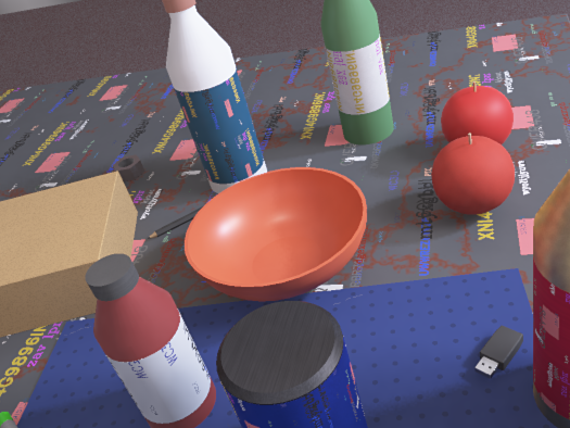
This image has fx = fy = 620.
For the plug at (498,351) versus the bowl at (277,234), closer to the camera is the plug.
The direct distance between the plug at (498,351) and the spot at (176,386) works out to 8.9 in.
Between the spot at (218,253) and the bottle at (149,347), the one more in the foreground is the bottle at (149,347).
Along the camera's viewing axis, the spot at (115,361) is 16.1 in out.
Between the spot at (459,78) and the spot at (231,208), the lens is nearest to the spot at (231,208).
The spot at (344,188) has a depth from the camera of 22.7 in.
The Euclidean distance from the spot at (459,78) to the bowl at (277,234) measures 13.7 in.
